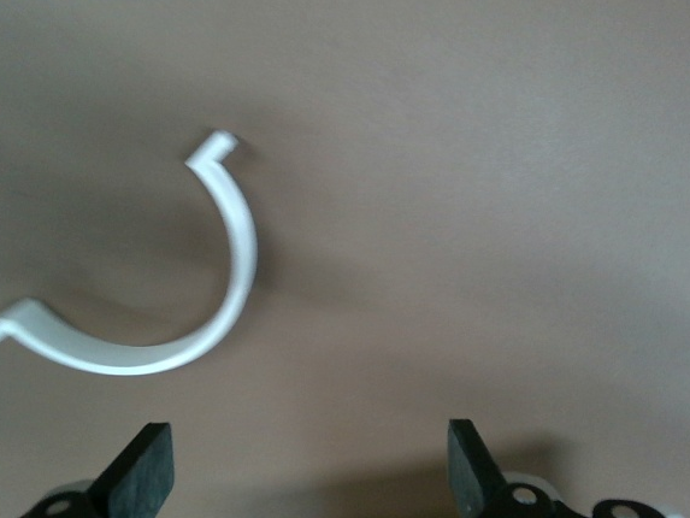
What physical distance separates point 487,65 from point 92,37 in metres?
0.223

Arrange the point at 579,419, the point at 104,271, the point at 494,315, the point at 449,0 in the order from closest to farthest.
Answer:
the point at 449,0 < the point at 104,271 < the point at 494,315 < the point at 579,419

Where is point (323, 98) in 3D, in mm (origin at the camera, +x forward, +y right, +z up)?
(271, -13, 94)

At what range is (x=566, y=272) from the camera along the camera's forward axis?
0.315 m

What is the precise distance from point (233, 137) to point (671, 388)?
36.1 centimetres

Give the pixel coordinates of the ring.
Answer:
(237,263)

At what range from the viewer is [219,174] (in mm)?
268

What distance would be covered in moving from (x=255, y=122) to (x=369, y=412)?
0.705ft

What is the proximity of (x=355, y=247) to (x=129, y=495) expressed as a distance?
202mm

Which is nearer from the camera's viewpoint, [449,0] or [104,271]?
[449,0]

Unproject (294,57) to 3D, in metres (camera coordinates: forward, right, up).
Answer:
(0.263, -0.029, 0.114)

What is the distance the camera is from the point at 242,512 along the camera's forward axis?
0.361m

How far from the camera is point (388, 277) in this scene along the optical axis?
0.308 m

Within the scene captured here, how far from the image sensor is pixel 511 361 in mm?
333

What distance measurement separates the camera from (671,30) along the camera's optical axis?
0.270m

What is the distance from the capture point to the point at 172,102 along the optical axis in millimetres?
266

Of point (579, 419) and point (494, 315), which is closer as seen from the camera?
point (494, 315)

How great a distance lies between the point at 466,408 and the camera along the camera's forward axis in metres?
0.344
